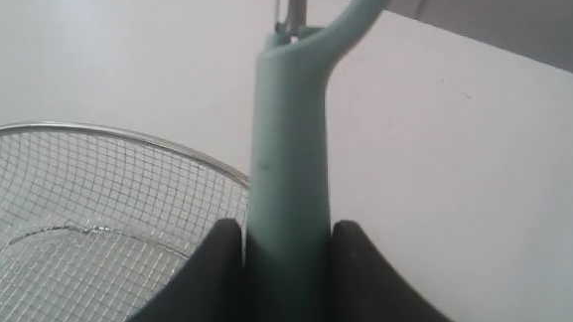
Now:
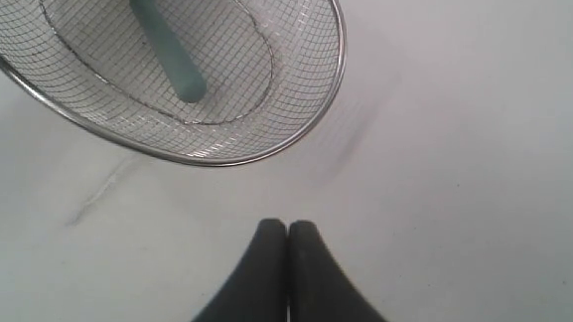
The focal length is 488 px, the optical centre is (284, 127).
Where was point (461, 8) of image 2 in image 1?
[509, 219]
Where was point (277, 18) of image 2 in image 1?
hidden
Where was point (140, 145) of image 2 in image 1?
out of view
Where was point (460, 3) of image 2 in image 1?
[505, 213]
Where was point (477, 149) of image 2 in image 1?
out of view
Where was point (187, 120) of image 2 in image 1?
out of view
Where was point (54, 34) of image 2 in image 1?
out of view
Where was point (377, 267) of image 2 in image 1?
out of view
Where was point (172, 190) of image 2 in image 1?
out of view
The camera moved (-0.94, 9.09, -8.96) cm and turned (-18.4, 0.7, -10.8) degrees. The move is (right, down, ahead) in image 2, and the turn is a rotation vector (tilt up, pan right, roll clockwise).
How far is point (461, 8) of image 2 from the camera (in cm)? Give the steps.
Match in image 1: (509, 219)
Lens distortion: small
With the camera's turn undone = (509, 219) rotated by (18.4, -0.7, 10.8) degrees = (491, 101)
Shift in y = 101 - 8 = 93 px
Pixels from centre = 101 - 127 = -26 px
Depth = (focal length · move down - pixels from centre · move ahead) / shift = (488 · 9.09 - (-26) · (-8.96)) / 93 = (4435.92 - 232.96) / 93 = 4202.96 / 93 = 45.2 cm
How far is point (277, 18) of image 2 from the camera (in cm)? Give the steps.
Match in image 1: hidden, so can't triangulate
Estimated depth ≈ 42.3 cm
